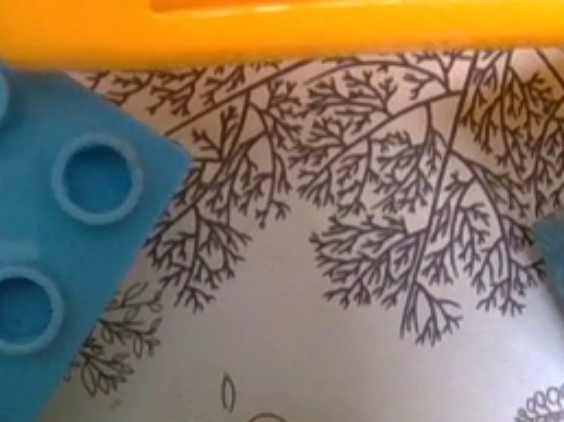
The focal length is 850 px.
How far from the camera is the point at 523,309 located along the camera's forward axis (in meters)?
0.12

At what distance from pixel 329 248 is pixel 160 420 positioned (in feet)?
0.11

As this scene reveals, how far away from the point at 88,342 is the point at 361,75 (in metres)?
0.05

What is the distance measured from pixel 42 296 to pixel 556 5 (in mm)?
60

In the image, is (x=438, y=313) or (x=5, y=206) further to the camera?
(x=438, y=313)

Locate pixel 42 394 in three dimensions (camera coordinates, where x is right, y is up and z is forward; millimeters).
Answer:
(-27, -20, 91)

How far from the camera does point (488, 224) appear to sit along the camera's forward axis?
0.394 feet

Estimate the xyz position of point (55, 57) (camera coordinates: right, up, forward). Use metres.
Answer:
(-0.021, 0.014, 0.079)

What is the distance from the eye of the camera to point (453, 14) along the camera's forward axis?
0.09 meters

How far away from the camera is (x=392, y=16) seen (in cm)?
8.3

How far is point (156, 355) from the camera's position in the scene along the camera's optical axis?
0.11 meters

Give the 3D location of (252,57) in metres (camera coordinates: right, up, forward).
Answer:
(-0.003, 0.014, 0.083)

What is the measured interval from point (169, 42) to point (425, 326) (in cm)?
5.8

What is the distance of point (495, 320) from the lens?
0.12 metres

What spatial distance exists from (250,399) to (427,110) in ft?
0.15

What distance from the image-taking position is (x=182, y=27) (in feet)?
0.26

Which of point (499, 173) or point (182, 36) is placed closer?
point (182, 36)

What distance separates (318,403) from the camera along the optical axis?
11.6cm

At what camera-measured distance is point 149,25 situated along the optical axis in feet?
0.26

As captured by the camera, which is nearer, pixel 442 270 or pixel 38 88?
pixel 38 88
